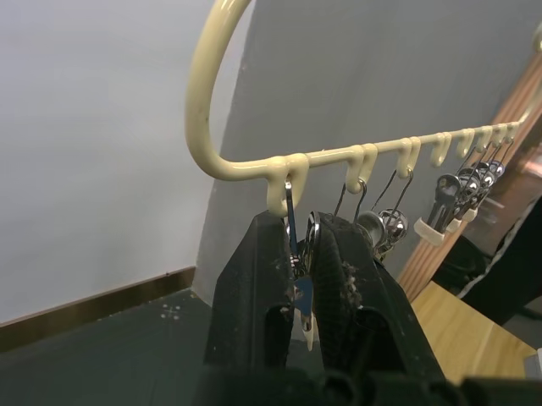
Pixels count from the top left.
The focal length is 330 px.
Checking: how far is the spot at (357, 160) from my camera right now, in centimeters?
About 12.0 centimeters.
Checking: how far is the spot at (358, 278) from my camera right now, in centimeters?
About 6.9 centimeters.
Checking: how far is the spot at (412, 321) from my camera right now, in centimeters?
About 6.5 centimeters.
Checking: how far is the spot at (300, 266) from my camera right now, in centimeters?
About 9.5 centimeters.
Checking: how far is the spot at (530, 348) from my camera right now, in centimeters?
About 53.6 centimeters.
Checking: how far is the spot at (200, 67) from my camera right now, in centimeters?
About 7.0 centimeters.
